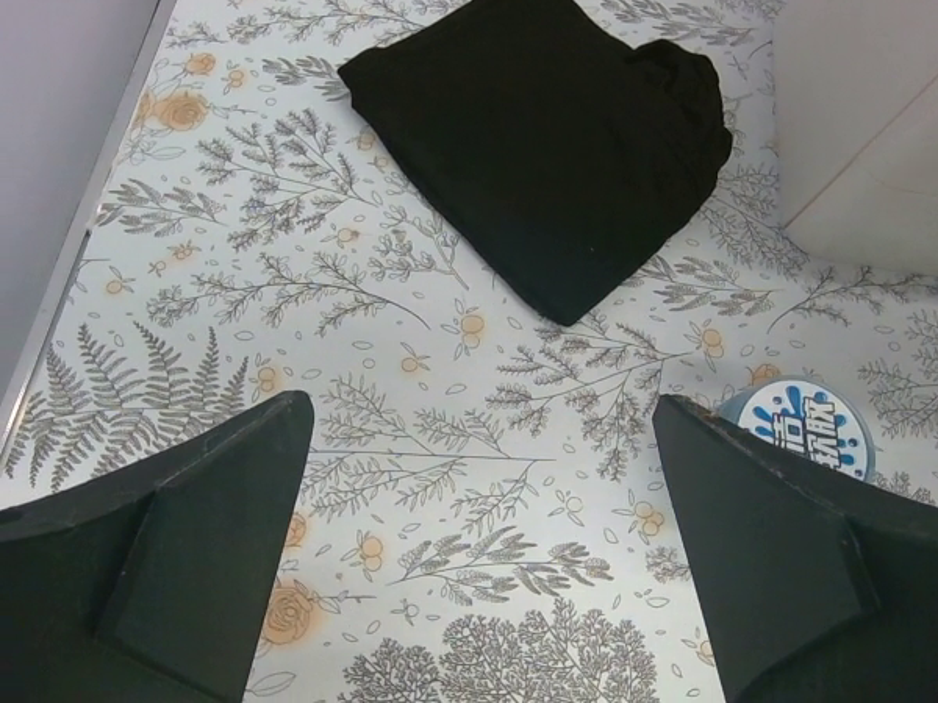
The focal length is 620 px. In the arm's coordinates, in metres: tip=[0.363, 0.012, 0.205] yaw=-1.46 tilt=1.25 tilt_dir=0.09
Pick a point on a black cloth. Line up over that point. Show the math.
Black cloth: at (568, 147)
Spot straight below the gripper: (463, 495)
Gap right in the image ≈ 0.059 m
Gap up in the image ≈ 0.201 m
Image right, in the arm's axes = (cos(yaw), sin(yaw)) = (cos(-1.46), sin(-1.46)) = (0.111, -0.994)
Image up, in the arm's axes = (-sin(yaw), cos(yaw)) = (0.994, 0.111)
Move = gap right * image right + gap up * image up = 0.059 * (0.111, -0.994) + 0.201 * (0.994, 0.111) = (0.206, -0.036) m
Goal = tip + move = (0.363, 0.012) + (0.206, -0.036) = (0.569, -0.024) m
Distance to move = sqrt(0.206^2 + (-0.036)^2) = 0.209 m
Lined up before moving (within 0.02 m)? 0.209 >= 0.02, so no
